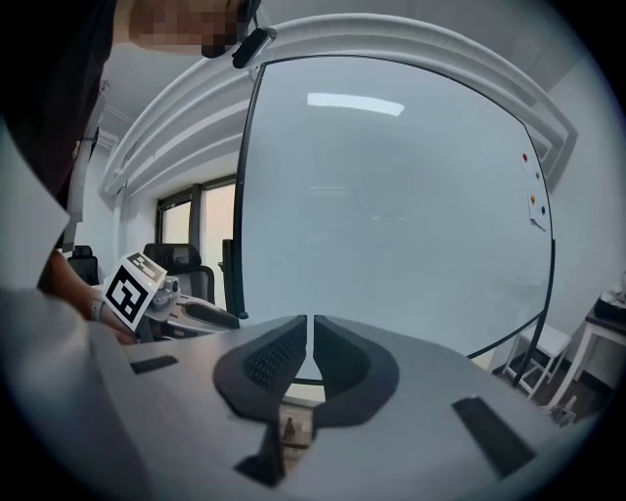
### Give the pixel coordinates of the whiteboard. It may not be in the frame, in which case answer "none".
<391, 215>

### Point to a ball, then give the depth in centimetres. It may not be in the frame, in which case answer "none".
none

